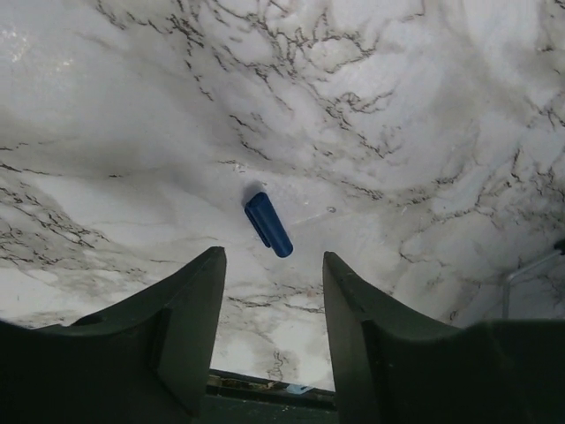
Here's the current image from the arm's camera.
Edge to edge, the marker @ column 259, row 211 spans 1.3 centimeters.
